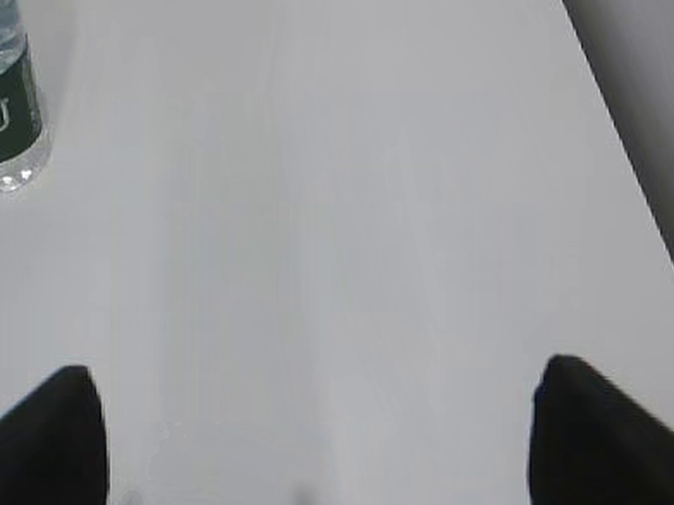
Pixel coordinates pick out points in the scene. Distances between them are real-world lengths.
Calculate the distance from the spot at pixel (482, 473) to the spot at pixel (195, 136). 9.3 inches.
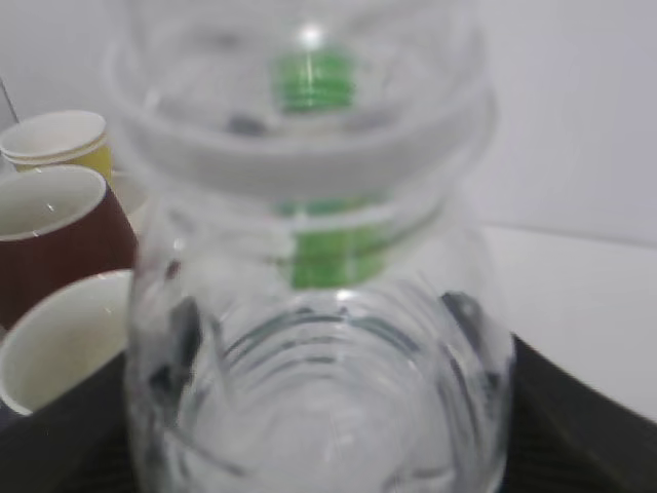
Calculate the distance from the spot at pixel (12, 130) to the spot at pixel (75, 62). 3.2 inches.
